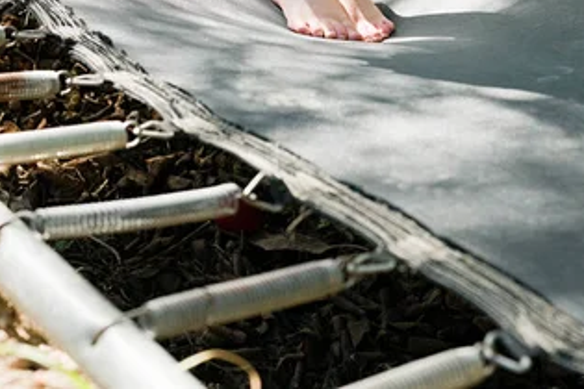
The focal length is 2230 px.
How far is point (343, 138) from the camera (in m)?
1.92
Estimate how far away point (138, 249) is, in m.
2.26
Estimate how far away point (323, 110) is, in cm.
198.0
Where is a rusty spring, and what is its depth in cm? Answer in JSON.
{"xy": [253, 295], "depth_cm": 173.5}
